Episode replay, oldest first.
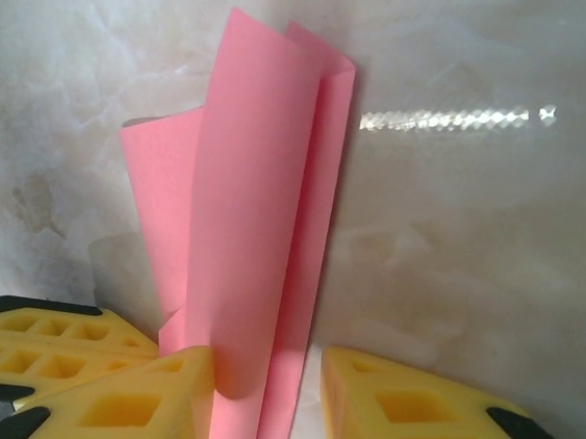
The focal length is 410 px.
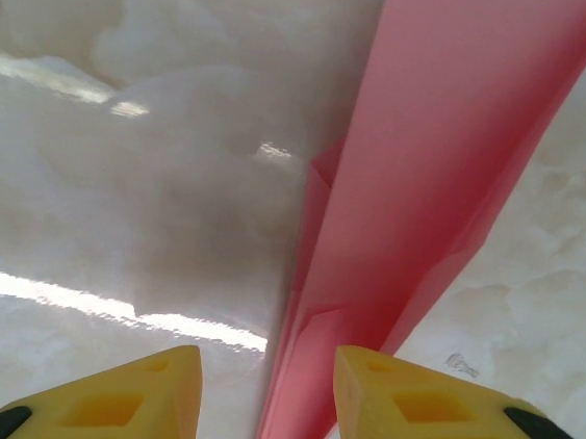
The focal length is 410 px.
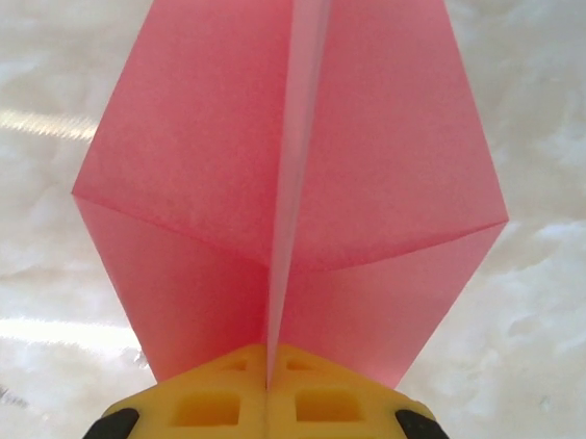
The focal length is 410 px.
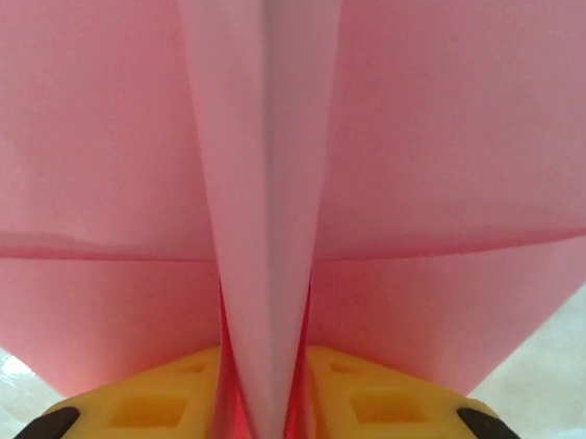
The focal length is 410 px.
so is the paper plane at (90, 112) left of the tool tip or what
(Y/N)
Y
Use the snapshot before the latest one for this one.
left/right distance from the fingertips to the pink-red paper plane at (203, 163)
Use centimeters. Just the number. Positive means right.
-2.0
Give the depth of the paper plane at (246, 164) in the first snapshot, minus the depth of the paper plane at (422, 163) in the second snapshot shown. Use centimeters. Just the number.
-3.5
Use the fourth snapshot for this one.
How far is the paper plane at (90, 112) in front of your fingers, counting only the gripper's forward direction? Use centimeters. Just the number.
0.8
